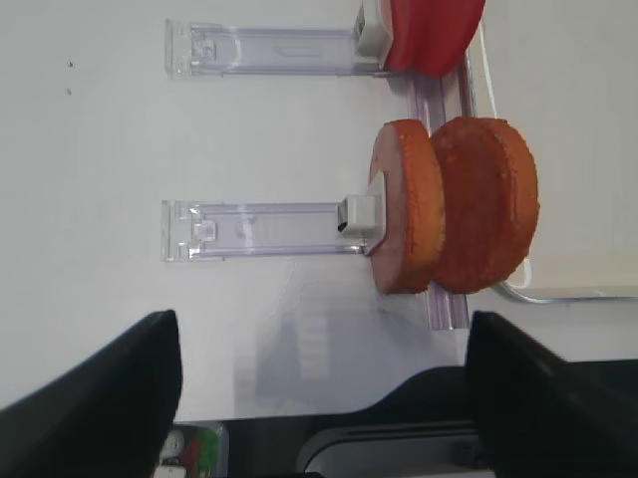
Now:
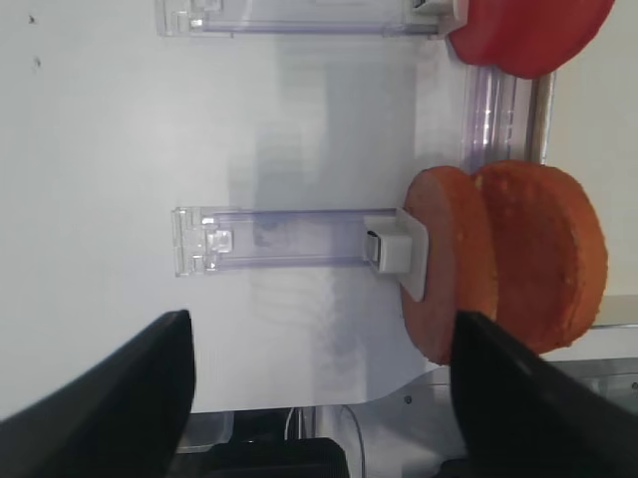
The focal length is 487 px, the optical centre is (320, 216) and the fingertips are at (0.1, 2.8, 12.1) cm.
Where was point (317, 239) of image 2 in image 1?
[294, 231]
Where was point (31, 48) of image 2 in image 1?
[66, 82]
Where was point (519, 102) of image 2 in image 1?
[450, 112]
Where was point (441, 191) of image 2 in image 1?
[394, 133]
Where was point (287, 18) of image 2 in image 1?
[265, 64]
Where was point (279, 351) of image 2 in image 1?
[262, 347]
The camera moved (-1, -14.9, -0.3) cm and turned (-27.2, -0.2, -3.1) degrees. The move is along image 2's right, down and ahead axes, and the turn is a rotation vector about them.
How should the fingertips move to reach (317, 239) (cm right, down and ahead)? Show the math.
In image 1: (294, 231)
Lens distortion: small
Without the rotation = (294, 231) rotated by (27.2, 0.2, 3.1) degrees = (299, -17)
Parallax in y = -17 − 239 = -256 px
Pixels from centre = -17 − 216 = -233 px
Depth = (focal length × move down − pixels from centre × move ahead) ÷ parallax = (487 × (-14.9) − (-233) × (-0.3)) ÷ (-256) = (-7256.3 − 69.9) ÷ (-256) = -7326.2 ÷ (-256) = 28.6 cm
Right of the camera = (x − centre x) × depth ÷ focal length = (317 − 320) × 28.6 ÷ 487 = -0.2 cm
Down from the camera = (y − centre y) × depth ÷ focal length = (239 − 216) × 28.6 ÷ 487 = 1.4 cm
Offset = (right, down, depth) − fingertips = (-0.2, 1.4, 28.6) − (0.1, 2.8, 12.1) = (-0.3, -1.4, 16.5) cm
Between the fingers? no
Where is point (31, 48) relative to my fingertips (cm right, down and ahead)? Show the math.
In image 1: (66, 82)
Lens distortion: small
Without the rotation = (66, 82) rotated by (27.2, 0.2, 3.1) degrees = (5, -252)
Parallax in y = -252 − 48 = -300 px
Pixels from centre = -252 − 216 = -468 px
Depth = (focal length × move down − pixels from centre × move ahead) ÷ parallax = (487 × (-14.9) − (-468) × (-0.3)) ÷ (-300) = (-7256.3 − 140.4) ÷ (-300) = -7396.7 ÷ (-300) = 24.7 cm
Right of the camera ≈ -14.5 cm
Down from the camera ≈ -8.5 cm
Offset = (right, down, depth) − fingertips = (-14.5, -8.5, 24.7) − (0.1, 2.8, 12.1) = (-14.6, -11.3, 12.6) cm
Between the fingers? no
